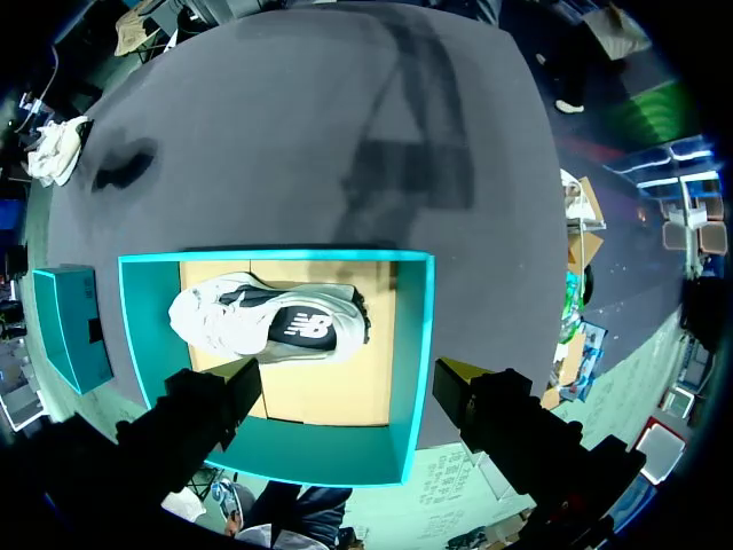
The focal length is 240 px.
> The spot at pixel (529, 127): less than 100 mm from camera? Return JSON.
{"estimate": false}
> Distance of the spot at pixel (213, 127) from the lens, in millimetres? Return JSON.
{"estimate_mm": 315}
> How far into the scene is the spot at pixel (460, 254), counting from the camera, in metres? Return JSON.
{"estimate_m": 0.342}
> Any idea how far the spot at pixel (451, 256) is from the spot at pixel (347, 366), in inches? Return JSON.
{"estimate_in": 9.0}
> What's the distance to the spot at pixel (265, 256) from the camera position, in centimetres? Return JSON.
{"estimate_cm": 19.8}
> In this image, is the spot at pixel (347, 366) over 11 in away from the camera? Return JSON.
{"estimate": true}
